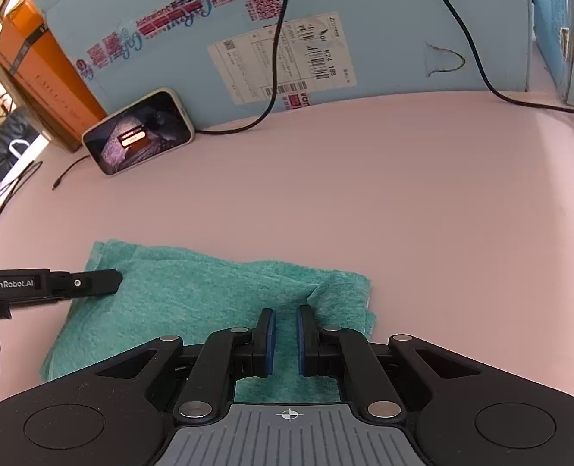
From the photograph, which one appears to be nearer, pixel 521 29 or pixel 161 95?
pixel 521 29

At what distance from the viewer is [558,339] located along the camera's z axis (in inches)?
4.45

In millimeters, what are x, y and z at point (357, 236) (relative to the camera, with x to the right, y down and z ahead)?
(44, 2, 196)

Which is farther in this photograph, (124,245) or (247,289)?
(124,245)

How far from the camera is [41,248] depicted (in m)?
0.354

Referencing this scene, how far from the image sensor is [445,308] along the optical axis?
15.0cm

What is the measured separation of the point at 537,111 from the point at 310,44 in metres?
0.211

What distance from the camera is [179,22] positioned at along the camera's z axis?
24.2 centimetres

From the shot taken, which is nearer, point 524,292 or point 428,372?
point 428,372

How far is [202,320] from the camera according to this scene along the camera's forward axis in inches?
6.13

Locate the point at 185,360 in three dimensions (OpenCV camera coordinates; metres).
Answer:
(-0.029, 0.036, 0.082)

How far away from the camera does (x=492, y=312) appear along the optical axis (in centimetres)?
13.8

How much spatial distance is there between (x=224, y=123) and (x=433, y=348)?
0.323m

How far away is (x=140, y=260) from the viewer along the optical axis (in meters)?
0.230

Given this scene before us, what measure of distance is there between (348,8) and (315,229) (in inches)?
7.15

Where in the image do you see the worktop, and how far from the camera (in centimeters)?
(419, 207), 19.2 centimeters

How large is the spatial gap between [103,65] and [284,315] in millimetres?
342

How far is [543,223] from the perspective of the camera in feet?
0.498
